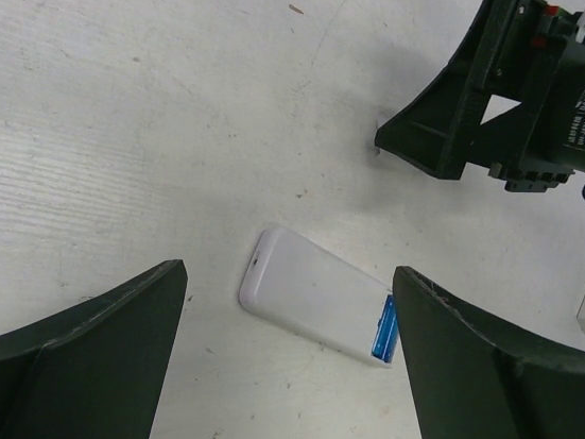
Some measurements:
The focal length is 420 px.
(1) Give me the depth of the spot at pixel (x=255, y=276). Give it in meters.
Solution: 0.243 m.
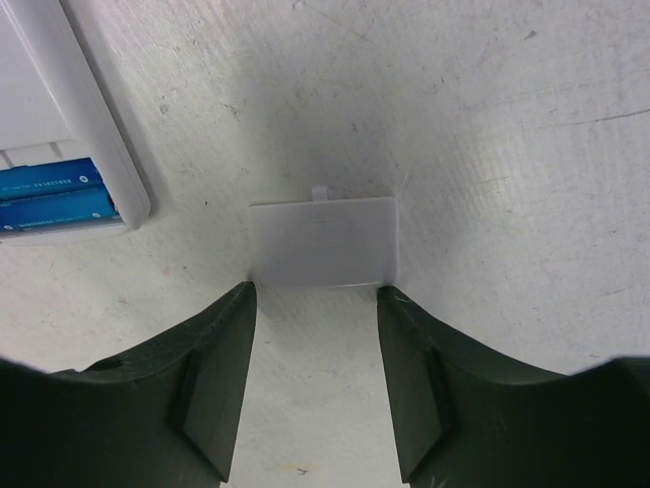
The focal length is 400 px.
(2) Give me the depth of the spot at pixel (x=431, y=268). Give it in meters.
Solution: 0.141 m.
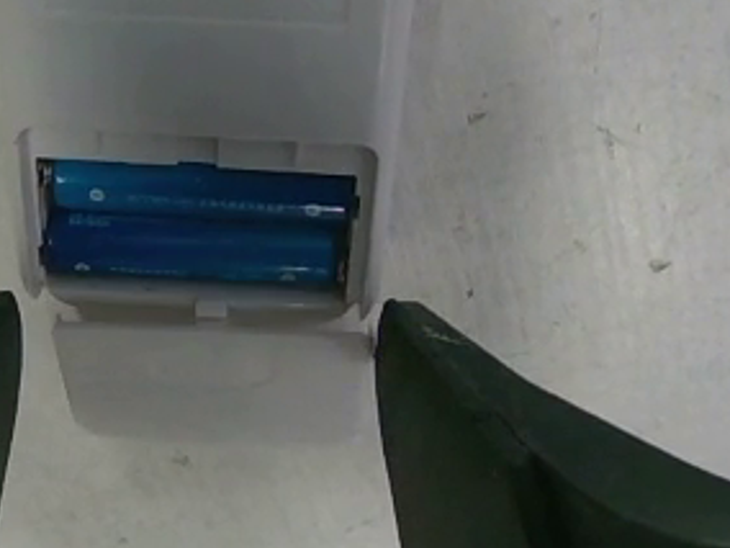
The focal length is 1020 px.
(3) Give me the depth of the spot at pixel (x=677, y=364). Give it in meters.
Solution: 0.177 m.
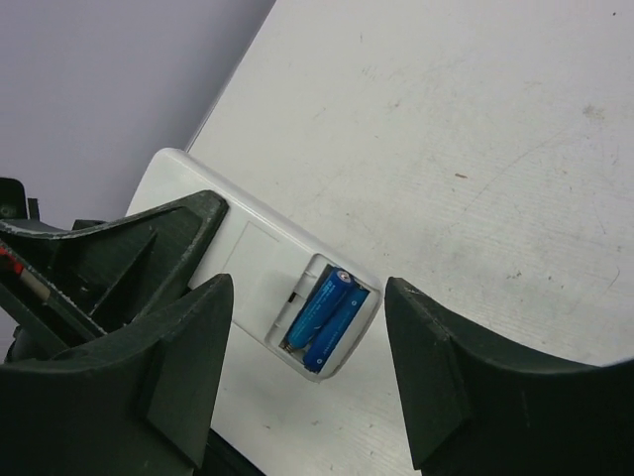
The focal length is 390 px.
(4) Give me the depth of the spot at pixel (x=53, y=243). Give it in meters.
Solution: 0.190 m.
